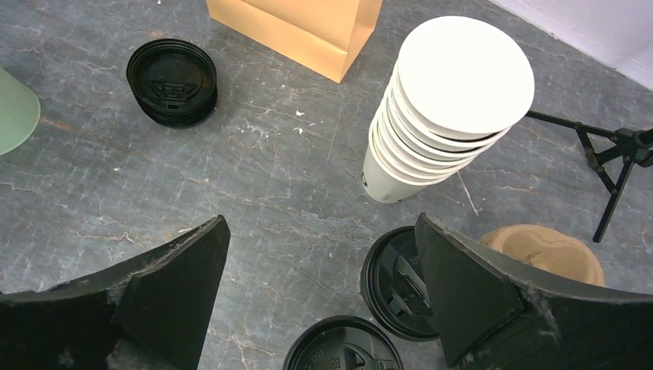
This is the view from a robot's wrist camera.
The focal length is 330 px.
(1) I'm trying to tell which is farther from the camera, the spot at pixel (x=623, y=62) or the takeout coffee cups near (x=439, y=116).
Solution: spot at pixel (x=623, y=62)
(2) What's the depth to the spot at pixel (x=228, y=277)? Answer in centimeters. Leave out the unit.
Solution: 35.9
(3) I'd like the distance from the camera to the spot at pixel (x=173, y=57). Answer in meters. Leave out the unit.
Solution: 0.387
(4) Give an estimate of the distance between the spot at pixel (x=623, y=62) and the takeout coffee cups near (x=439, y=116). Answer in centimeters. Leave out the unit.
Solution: 52.2
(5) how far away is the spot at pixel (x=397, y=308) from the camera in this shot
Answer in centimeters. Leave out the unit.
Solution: 24.7
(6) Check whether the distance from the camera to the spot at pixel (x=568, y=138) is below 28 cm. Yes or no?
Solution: No
